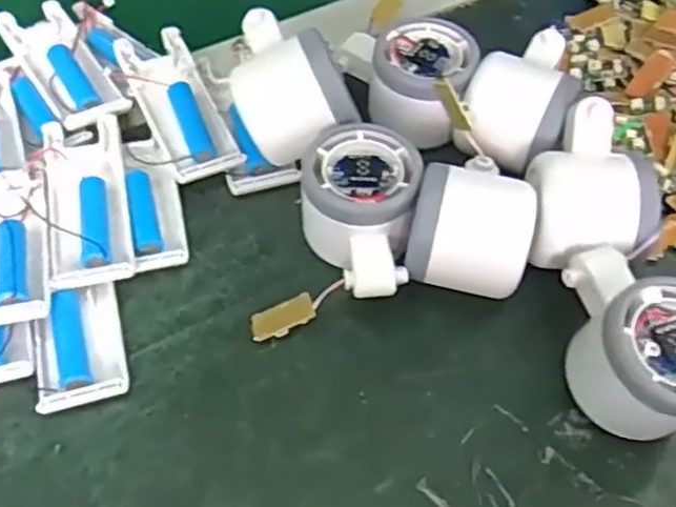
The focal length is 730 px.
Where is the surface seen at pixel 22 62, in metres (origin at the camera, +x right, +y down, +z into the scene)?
(-0.188, -0.114, 0.433)

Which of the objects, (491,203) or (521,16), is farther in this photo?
(521,16)

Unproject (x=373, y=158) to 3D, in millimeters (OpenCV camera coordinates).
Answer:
(18, -47, 360)

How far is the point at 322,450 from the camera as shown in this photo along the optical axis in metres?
0.324

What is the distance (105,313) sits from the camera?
1.174 feet

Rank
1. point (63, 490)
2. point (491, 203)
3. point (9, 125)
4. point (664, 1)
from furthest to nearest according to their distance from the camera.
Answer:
point (664, 1), point (9, 125), point (491, 203), point (63, 490)

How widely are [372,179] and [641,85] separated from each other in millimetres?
200

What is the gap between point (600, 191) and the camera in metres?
0.344

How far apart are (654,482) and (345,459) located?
0.442 feet

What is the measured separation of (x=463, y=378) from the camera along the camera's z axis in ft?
1.128

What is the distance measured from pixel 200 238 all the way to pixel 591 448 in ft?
0.718

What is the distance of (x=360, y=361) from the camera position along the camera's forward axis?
350 mm

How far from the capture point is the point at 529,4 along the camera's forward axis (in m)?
0.510

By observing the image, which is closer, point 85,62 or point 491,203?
point 491,203

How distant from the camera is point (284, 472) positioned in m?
0.318

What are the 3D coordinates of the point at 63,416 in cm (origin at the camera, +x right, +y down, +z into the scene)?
(-12.5, 7.4, 32.9)

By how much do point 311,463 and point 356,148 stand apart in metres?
0.152

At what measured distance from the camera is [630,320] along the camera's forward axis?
0.993ft

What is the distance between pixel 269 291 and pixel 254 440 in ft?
0.254

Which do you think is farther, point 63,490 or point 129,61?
point 129,61

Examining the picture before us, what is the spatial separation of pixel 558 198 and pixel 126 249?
21.3 centimetres

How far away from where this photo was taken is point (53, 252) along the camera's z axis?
1.175 feet

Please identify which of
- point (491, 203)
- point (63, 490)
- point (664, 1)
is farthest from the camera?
point (664, 1)
